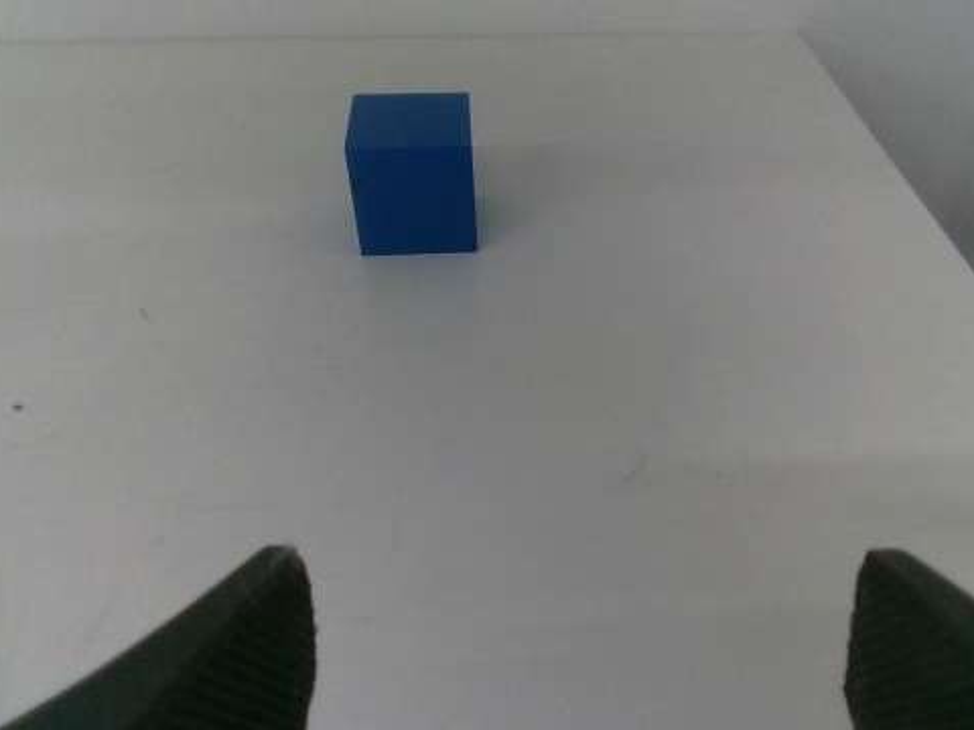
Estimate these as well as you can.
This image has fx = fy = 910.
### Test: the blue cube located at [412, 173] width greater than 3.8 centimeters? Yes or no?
Yes.

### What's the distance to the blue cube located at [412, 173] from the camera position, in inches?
14.6 inches from the camera.

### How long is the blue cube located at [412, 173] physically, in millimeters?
Around 70 millimeters long.

